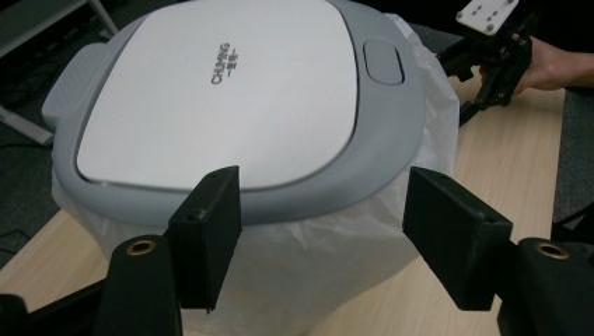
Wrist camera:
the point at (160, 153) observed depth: 15 cm.
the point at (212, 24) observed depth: 21 cm.
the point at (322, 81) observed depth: 17 cm.
